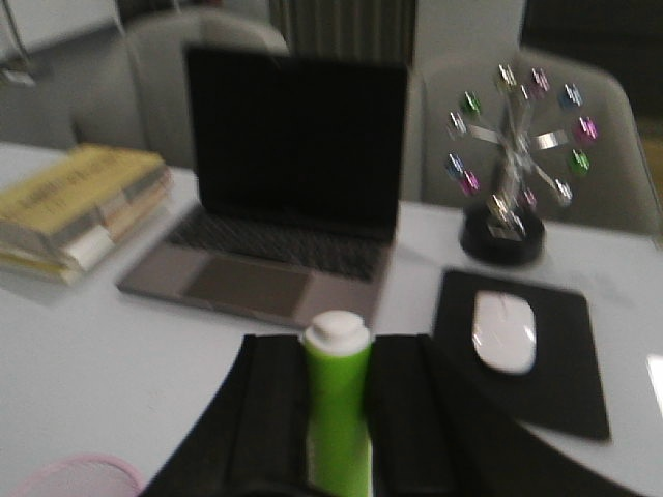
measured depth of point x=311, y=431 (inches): 4.4
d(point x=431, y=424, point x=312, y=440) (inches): 1.4
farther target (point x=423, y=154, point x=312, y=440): point x=423, y=154
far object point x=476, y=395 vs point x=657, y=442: point x=657, y=442
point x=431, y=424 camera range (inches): 3.5
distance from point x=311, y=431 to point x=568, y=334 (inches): 20.1
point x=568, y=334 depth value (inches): 21.5
